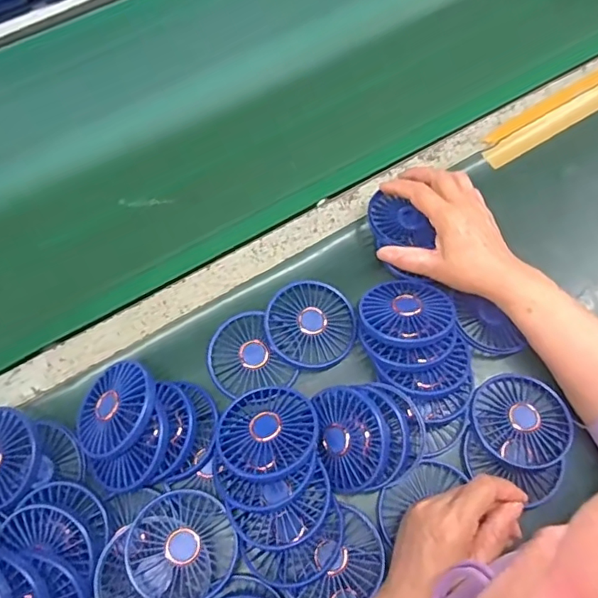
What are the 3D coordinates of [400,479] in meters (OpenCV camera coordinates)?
(0.091, 0.161, 0.457)

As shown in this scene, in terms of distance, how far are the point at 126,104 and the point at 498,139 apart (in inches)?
18.12

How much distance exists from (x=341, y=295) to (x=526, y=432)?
0.209m

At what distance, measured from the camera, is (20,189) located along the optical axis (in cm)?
60.0

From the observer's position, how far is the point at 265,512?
420 millimetres

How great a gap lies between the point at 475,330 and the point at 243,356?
0.752 ft

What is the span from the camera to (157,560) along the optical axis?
1.404ft

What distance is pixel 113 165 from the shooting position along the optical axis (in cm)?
67.6

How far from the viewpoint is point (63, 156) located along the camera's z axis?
0.644 meters

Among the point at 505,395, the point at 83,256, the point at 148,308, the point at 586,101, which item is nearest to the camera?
the point at 505,395

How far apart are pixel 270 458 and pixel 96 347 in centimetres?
21.1

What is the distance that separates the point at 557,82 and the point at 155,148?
1.636ft

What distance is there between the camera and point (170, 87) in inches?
28.20

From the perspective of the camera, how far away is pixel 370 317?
48.1cm

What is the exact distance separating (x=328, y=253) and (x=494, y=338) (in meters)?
0.184

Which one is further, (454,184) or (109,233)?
(109,233)

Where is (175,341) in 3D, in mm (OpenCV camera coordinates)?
(-121, 43, 513)

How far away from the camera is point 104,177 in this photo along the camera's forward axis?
66.7 centimetres

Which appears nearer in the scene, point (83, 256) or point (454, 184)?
point (454, 184)

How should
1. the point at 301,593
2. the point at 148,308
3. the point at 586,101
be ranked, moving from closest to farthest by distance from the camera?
1. the point at 301,593
2. the point at 148,308
3. the point at 586,101

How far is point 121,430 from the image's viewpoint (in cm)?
44.0

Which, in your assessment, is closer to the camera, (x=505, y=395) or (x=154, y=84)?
(x=505, y=395)

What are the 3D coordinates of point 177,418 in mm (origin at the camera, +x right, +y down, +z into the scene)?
(-108, 107, 462)
